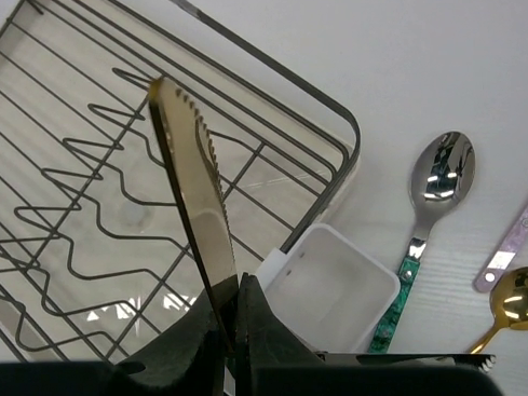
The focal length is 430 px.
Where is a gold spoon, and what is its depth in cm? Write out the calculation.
Location: (527, 292)
Edge pixels: (500, 277), (521, 330)
Apparent size = sqrt((521 - 500)^2 + (330 - 277)^2) = 57 px
Physical size: about 3.8 cm
Depth = focal length * physical size / apparent size = 430 * 3.8 / 57 = 28.7 cm
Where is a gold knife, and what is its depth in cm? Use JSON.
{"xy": [191, 194], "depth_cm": 8.3}
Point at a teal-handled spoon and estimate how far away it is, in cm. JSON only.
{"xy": [423, 224], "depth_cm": 31.9}
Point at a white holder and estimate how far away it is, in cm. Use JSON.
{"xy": [335, 288], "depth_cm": 33.4}
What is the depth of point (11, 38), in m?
0.419
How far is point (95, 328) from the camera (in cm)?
35.9
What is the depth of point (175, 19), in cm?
40.1
